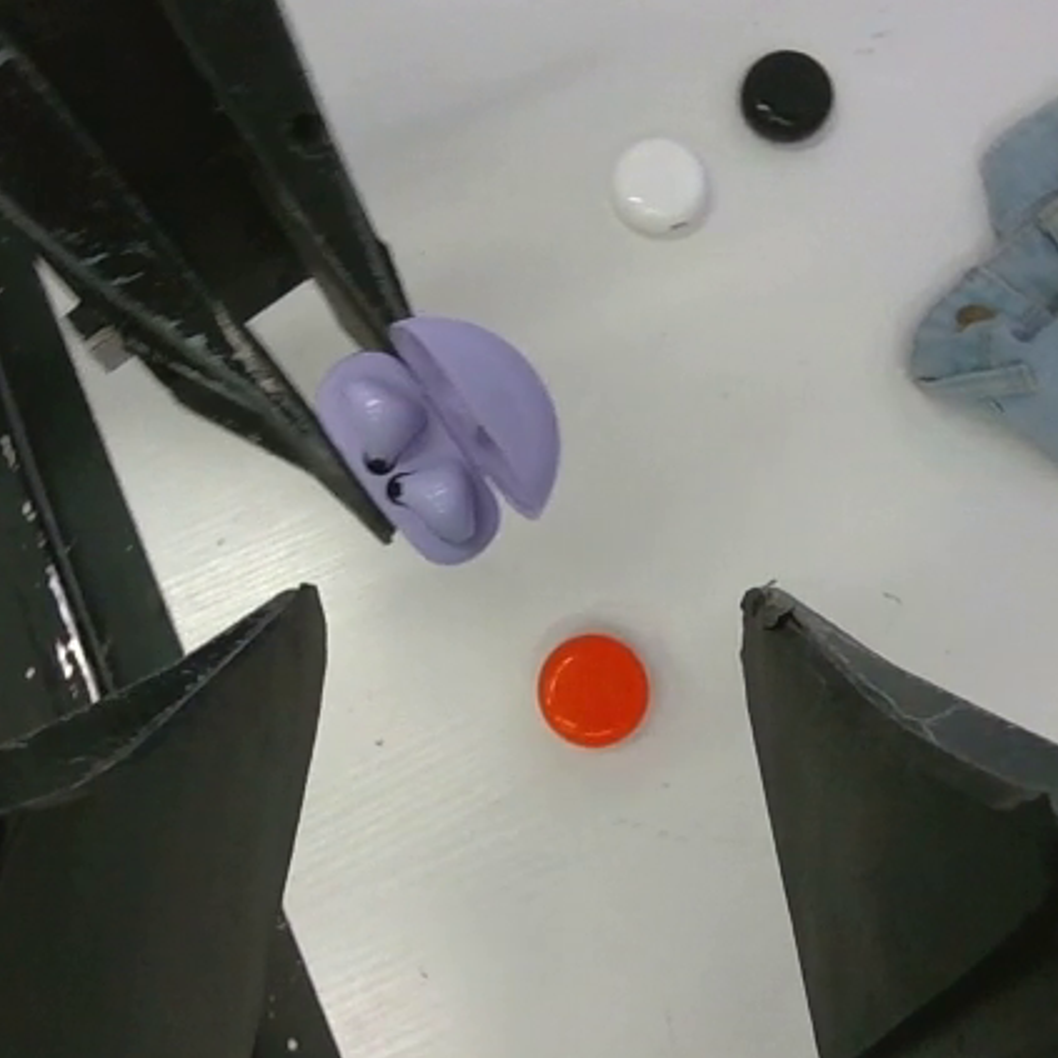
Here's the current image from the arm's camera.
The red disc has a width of 4.8 centimeters.
